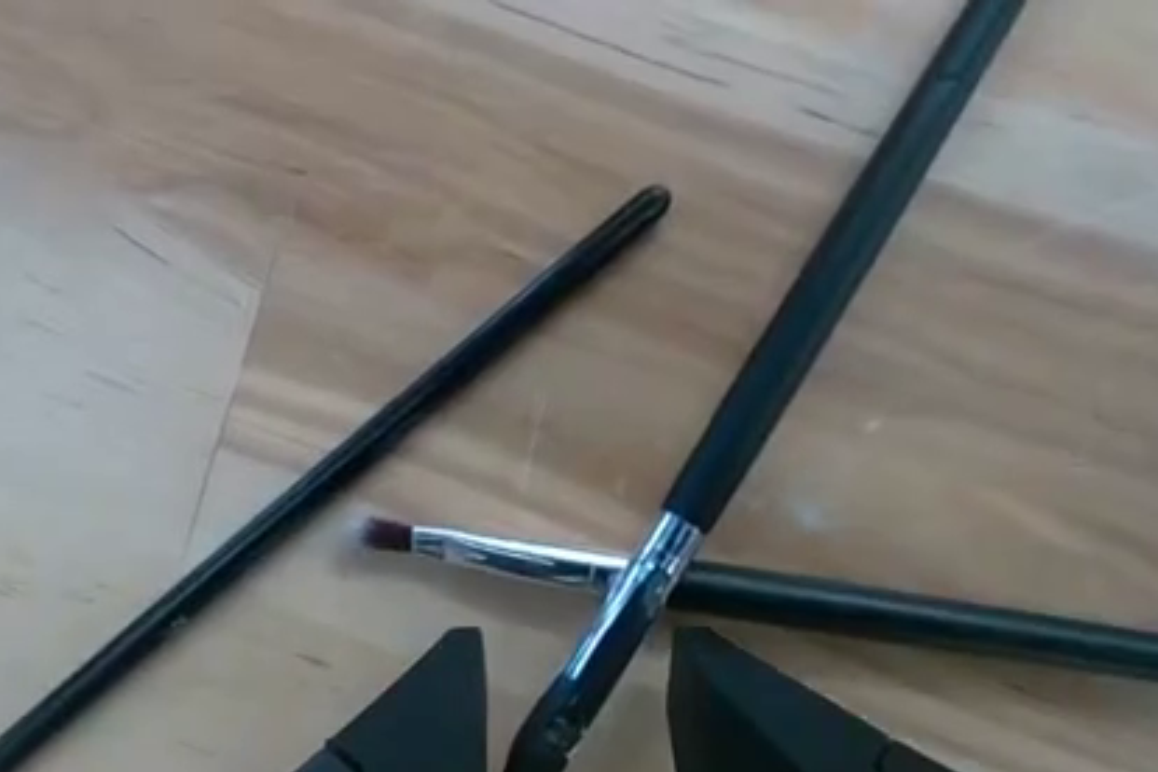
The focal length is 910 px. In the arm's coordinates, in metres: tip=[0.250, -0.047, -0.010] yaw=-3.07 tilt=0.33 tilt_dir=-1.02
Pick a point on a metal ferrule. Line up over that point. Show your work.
Metal ferrule: at (572, 569)
Spot straight below the gripper: (591, 657)
Offset right in the image ≈ -0.002 m
Offset up in the image ≈ 0.010 m
Image right, in the arm's axes = (cos(yaw), sin(yaw)) = (cos(-3.07), sin(-3.07)) = (-0.997, -0.072)
Image up, in the arm's axes = (-sin(yaw), cos(yaw)) = (0.072, -0.997)
Move = offset right × image right + offset up × image up = -0.002 × (-0.997, -0.072) + 0.010 × (0.072, -0.997) = (0.003, -0.010) m
New position = tip + move = (0.250, -0.047) + (0.003, -0.010) = (0.253, -0.057) m
Distance to move = √(0.003² + (-0.010)²) = 0.010 m
Already lined up (within 0.02 m)? 0.010 < 0.02, so yes
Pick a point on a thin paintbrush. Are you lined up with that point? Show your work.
Thin paintbrush: at (862, 225)
Spot straight below the gripper: (591, 657)
Offset right in the image ≈ 0.031 m
Offset up in the image ≈ 0.051 m
Image right, in the arm's axes = (cos(yaw), sin(yaw)) = (cos(-3.07), sin(-3.07)) = (-0.997, -0.072)
Image up, in the arm's axes = (-sin(yaw), cos(yaw)) = (0.072, -0.997)
Move = offset right × image right + offset up × image up = 0.031 × (-0.997, -0.072) + 0.051 × (0.072, -0.997) = (-0.027, -0.053) m
New position = tip + move = (0.250, -0.047) + (-0.027, -0.053) = (0.223, -0.100) m
Distance to move = √((-0.027)² + (-0.053)²) = 0.059 m
Lined up (within 0.02 m)? 0.059 ≥ 0.02, so no
